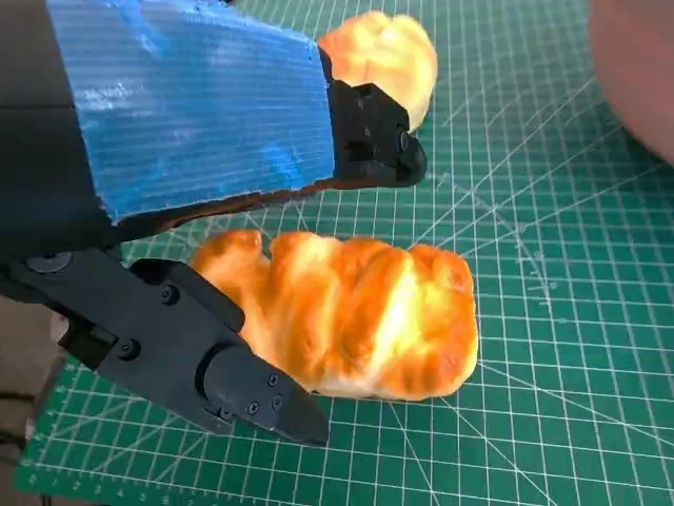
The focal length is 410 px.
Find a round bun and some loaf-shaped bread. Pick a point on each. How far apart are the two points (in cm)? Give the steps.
Round bun: pixel (383, 53), depth ≈ 20.6 cm
Loaf-shaped bread: pixel (358, 317), depth ≈ 13.8 cm
Difference across the image ≈ 12.3 cm
Depth difference = 20.6 − 13.8 = 6.8 cm
Distance = √(difference across the image² + depth difference²) = √(12.3² + 6.8²) = 14.1 cm
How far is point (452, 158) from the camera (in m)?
0.224
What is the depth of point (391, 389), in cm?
13.9
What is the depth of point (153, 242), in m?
0.219
